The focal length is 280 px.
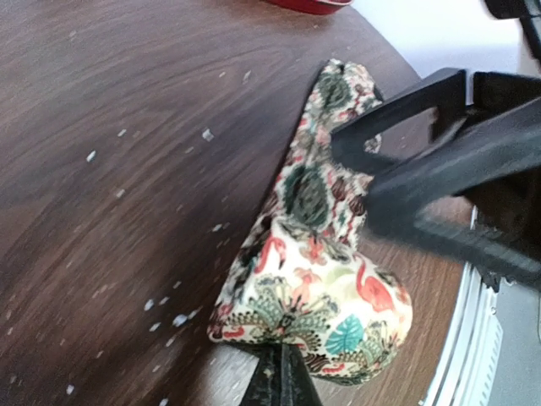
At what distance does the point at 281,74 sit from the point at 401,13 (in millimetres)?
326

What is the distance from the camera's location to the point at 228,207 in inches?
5.84

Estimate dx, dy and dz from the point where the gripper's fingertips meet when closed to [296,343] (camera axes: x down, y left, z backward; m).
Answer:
(-0.011, -0.005, 0.011)

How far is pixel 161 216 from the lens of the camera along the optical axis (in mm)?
129

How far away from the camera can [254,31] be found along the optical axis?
216 mm

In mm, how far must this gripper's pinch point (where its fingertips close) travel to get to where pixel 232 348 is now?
40

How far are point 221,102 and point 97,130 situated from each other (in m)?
0.079

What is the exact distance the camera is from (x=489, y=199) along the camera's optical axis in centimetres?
10.4

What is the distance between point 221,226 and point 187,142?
0.167 ft

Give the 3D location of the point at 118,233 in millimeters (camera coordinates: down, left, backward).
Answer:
(10, 73, -116)

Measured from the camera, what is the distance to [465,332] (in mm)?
220

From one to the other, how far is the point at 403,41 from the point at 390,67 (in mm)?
109

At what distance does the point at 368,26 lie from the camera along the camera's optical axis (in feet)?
1.194

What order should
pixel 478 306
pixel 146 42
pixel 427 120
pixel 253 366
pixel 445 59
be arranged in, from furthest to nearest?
pixel 445 59
pixel 427 120
pixel 478 306
pixel 146 42
pixel 253 366

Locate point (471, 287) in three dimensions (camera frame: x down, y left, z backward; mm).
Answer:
(82, -207, -251)

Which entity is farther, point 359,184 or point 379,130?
point 359,184

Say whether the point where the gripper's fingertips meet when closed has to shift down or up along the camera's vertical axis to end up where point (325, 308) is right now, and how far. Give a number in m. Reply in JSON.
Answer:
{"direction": "up", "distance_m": 0.024}

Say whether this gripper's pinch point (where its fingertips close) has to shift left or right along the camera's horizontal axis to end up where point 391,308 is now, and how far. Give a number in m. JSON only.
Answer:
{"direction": "right", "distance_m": 0.038}

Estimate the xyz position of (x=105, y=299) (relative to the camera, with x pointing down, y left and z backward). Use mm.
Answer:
(38, 75, -103)

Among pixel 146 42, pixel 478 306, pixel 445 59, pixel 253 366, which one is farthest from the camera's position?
pixel 445 59

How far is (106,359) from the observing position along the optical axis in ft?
0.309

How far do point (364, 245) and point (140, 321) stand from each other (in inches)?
5.73

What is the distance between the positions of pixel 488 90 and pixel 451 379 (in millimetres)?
233

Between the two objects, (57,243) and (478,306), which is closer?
(57,243)

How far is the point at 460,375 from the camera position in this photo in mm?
197

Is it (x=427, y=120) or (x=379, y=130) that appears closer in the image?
(x=379, y=130)

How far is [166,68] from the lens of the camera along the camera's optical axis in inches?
6.24
